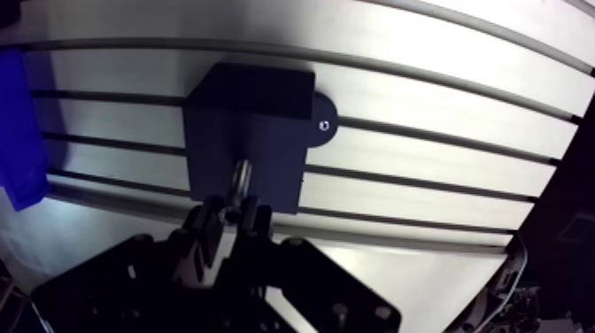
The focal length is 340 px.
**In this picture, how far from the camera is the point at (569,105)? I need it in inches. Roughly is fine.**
9

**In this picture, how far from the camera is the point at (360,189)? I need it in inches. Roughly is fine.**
12

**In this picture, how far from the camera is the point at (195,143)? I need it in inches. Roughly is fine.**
8

